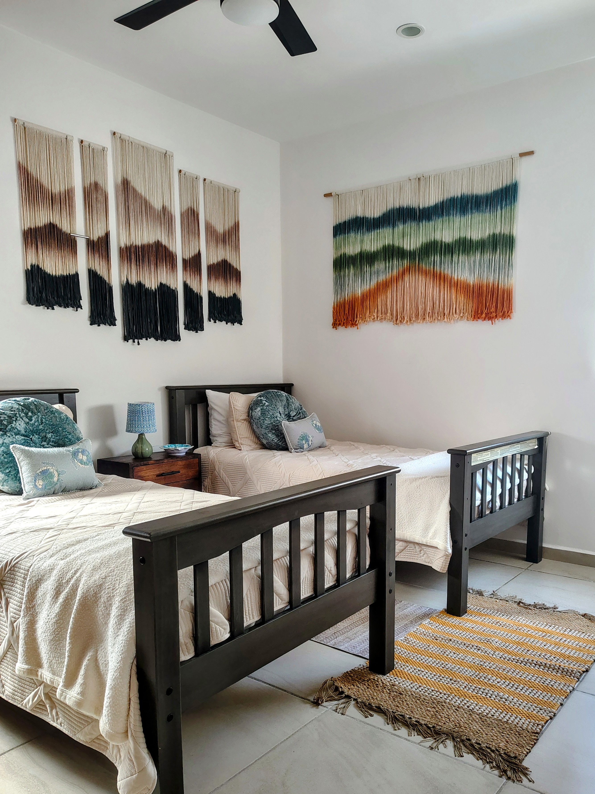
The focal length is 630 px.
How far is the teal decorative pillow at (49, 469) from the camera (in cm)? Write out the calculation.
Edges: (19, 472), (92, 459)
Physical size ≈ 29.7 cm
Size in the image = √((92 − 19)² + (472 − 459)²) = 74 px
Distance = focal length × physical size / size in the image = 630 × 29.7 / 74 = 252.9 cm
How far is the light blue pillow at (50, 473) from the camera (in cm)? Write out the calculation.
Edges: (19, 472), (92, 459)
Physical size ≈ 29.6 cm
Size in the image = √((92 − 19)² + (472 − 459)²) = 74 px
Distance = focal length × physical size / size in the image = 630 × 29.6 / 74 = 252.0 cm
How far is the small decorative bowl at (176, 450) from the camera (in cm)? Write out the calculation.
Edges: (162, 448), (194, 448)
Physical size ≈ 18.2 cm
Size in the image = 194 − 162 = 32 px
Distance = focal length × physical size / size in the image = 630 × 18.2 / 32 = 358.3 cm
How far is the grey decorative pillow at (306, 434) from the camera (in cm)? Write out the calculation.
Edges: (285, 439), (322, 429)
Physical size ≈ 24.1 cm
Size in the image = √((322 − 285)² + (439 − 429)²) = 38 px
Distance = focal length × physical size / size in the image = 630 × 24.1 / 38 = 399.6 cm
